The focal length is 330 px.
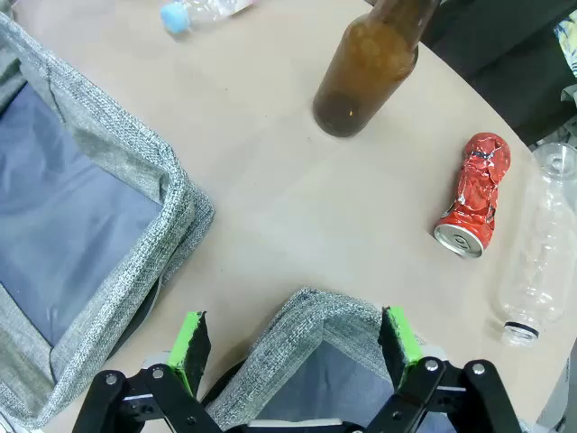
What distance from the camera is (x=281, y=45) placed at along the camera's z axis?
0.298 m

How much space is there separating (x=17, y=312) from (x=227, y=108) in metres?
0.270

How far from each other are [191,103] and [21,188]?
0.608ft

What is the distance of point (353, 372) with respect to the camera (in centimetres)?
25.0

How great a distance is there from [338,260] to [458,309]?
0.452 ft

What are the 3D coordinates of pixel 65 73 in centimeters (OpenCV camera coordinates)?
(-13.7, -9.2, 15.2)

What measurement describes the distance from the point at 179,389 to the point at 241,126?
0.238 m

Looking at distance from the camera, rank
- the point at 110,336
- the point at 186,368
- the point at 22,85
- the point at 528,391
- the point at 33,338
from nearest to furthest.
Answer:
the point at 186,368 < the point at 110,336 < the point at 33,338 < the point at 22,85 < the point at 528,391

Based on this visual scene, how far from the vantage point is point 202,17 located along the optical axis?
0.290m

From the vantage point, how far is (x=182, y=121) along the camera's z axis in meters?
0.271

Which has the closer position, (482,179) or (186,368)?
(186,368)

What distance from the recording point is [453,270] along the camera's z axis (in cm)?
29.1

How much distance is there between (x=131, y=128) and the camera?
0.157 metres

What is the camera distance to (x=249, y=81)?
0.940 ft

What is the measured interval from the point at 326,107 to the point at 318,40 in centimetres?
10.5

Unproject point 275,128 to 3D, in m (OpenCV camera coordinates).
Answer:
(-0.012, -0.084, 0.283)

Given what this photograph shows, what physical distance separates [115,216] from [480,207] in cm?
32.0

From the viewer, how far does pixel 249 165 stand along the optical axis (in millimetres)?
275

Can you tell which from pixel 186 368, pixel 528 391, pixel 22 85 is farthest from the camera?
pixel 528 391

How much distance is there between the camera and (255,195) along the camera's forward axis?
10.70 inches

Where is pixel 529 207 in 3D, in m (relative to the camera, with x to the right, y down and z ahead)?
(0.294, -0.018, 0.322)

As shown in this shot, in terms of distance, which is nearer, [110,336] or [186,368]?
[186,368]

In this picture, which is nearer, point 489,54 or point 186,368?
point 186,368
